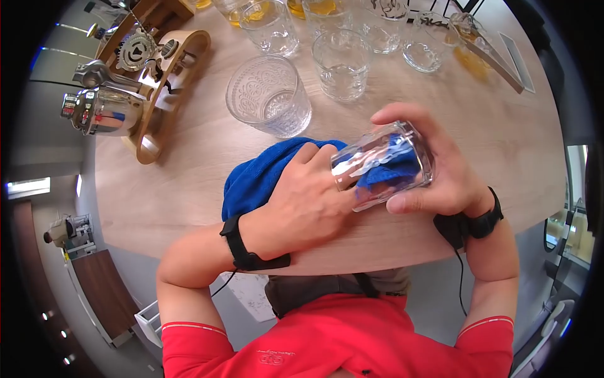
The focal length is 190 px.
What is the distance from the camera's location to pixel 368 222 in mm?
253

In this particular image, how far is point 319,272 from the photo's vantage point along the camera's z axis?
0.897ft

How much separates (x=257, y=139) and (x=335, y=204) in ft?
0.518

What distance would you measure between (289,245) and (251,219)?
5.3cm

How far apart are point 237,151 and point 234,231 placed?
130mm

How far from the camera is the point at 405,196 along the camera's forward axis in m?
0.154

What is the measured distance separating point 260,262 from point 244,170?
0.376 feet

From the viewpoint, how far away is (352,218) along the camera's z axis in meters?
0.256

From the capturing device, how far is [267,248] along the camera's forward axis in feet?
0.670

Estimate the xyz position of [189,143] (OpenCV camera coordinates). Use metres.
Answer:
(-0.204, -0.078, 0.291)

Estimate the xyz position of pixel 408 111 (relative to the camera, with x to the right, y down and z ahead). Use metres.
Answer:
(0.086, -0.063, 0.135)

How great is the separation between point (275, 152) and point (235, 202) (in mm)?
82

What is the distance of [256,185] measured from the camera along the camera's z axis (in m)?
0.233

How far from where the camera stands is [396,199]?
15.7 centimetres

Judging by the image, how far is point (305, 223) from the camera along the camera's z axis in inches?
7.62

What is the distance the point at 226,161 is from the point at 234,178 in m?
0.058

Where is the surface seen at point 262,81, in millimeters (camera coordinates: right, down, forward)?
(-53, -131, 208)

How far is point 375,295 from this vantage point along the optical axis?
13.57 inches
